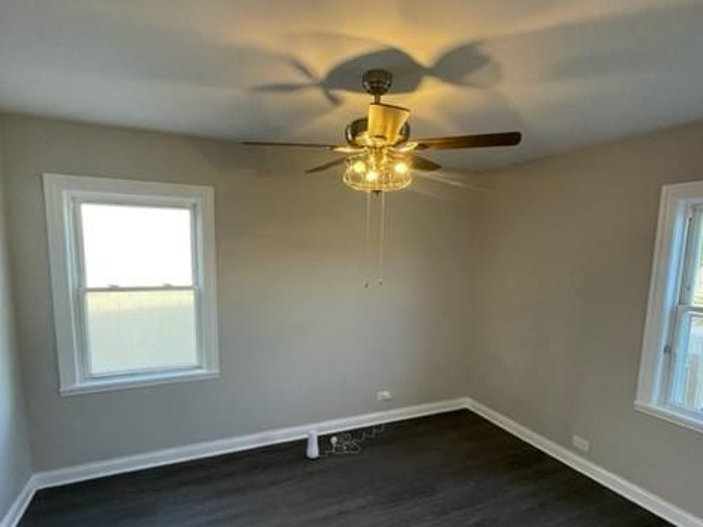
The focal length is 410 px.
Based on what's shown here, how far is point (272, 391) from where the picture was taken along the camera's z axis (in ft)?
10.9

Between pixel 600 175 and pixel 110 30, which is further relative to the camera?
pixel 600 175

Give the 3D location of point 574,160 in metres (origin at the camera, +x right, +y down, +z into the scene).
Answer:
(1.69, -0.76, 3.21)

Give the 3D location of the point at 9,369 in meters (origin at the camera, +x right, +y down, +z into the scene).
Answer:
(-2.11, 0.66, 2.43)

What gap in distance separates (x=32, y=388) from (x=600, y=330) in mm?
3980

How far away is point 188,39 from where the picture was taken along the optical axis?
1.66m

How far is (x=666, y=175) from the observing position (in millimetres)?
2639

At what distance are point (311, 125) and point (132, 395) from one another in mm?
2301

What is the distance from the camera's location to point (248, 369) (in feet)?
10.7

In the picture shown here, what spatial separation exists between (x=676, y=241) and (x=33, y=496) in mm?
4474

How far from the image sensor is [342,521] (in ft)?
7.88

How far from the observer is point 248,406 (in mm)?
3257

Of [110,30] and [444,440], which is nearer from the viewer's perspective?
[110,30]

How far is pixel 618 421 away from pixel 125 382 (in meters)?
3.54

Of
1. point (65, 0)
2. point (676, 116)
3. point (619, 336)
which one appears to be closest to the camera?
point (65, 0)

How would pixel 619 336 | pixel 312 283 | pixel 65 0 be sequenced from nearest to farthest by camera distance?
1. pixel 65 0
2. pixel 619 336
3. pixel 312 283

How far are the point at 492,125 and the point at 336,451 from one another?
2.69 meters

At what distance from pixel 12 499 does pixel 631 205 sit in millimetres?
4372

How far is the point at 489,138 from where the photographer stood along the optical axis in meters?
1.80

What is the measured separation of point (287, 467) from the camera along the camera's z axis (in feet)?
9.79

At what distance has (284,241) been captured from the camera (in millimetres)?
3324

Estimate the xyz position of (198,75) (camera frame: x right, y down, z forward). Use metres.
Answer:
(-0.72, -0.87, 1.99)

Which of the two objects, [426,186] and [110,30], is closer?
[110,30]
